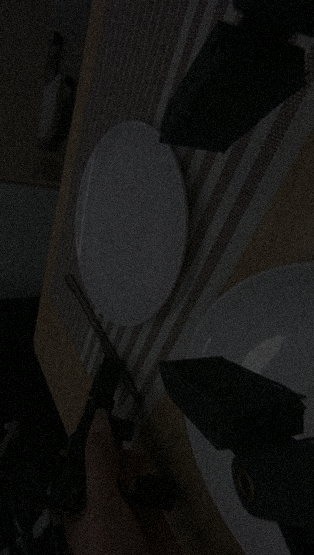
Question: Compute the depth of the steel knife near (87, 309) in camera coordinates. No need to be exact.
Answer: Looks like 0.39 metres.

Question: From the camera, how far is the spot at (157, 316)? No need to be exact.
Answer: Maybe 0.28 metres.

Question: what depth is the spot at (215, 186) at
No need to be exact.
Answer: Estimated at 0.22 metres.

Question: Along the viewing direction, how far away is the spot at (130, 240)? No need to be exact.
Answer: I'd estimate 0.30 metres.

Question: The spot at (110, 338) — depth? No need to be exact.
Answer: Approximately 0.35 metres.

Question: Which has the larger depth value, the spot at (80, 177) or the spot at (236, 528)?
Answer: The spot at (80, 177), it's more distant.

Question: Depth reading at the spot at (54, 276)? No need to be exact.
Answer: Estimated at 0.49 metres.

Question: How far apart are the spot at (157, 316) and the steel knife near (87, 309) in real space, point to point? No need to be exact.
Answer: Approximately 0.14 metres.

